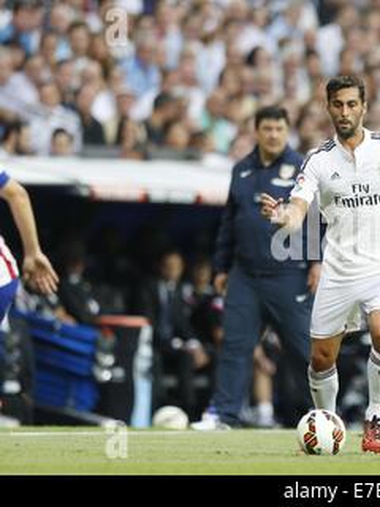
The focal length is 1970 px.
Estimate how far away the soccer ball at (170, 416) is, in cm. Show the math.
Edges: (152, 417), (188, 421)
Actual span: about 34.3 cm
Span in the image = sqrt((188 - 152)^2 + (421 - 417)^2) = 36 px
Depth = focal length * actual span / span in the image = 1970 * 34.3 / 36 = 1877.0 cm
